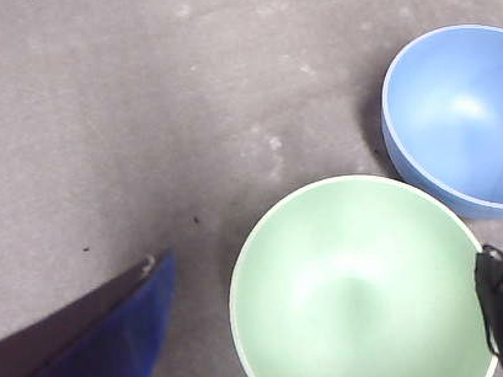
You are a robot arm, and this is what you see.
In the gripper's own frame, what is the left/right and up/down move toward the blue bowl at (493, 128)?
133 millimetres right, 65 millimetres down
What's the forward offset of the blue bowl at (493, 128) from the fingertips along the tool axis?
approx. 308 millimetres
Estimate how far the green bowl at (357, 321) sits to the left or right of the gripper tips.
20 millimetres right
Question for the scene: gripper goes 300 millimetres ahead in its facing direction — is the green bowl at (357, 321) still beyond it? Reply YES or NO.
NO
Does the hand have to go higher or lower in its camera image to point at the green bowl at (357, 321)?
down
